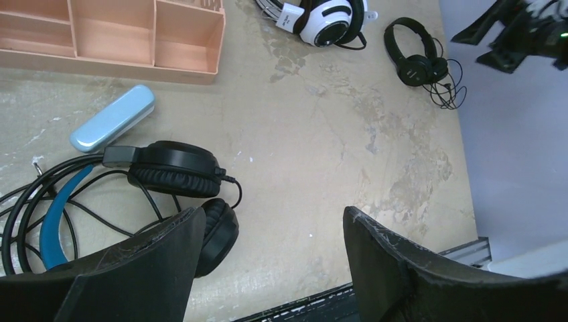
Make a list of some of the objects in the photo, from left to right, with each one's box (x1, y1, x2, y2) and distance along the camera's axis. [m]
1. pink plastic organizer tray: [0, 0, 225, 85], 0.415 m
2. light blue case: [70, 85, 155, 153], 0.332 m
3. black headphones: [102, 141, 242, 277], 0.301 m
4. white headphones: [255, 0, 378, 50], 0.473 m
5. black headphones: [384, 17, 449, 87], 0.638 m

